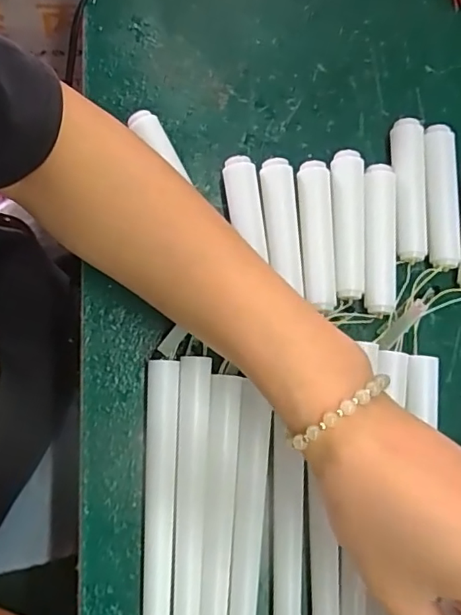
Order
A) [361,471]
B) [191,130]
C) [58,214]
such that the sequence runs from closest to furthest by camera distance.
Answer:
[361,471] < [58,214] < [191,130]

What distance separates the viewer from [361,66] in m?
0.357

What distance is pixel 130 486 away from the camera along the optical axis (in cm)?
29.0

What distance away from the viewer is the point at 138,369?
302 mm

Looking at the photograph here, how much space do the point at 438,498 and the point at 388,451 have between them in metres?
0.021

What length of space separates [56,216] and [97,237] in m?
0.028

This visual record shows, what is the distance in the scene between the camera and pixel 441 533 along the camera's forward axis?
0.200 m

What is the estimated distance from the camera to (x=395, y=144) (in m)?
0.330

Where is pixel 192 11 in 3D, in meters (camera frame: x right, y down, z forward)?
(-0.027, -0.205, 0.354)

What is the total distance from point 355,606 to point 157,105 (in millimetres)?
301

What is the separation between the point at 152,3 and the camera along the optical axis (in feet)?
1.154

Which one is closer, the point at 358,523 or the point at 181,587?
the point at 358,523

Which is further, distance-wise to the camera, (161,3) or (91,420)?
(161,3)

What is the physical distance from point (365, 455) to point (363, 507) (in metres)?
0.018

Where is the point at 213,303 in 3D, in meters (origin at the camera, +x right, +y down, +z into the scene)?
(-0.008, -0.003, 0.234)

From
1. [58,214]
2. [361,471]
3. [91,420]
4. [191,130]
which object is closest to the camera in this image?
[361,471]

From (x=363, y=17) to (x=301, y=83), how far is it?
70 mm

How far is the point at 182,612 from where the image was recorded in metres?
0.278

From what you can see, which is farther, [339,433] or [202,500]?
[202,500]

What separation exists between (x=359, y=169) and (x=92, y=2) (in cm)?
21.2

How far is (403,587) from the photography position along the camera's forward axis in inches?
8.27

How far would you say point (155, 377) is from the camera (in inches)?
11.42

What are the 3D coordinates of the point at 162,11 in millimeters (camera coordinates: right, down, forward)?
(-47, -205, 351)
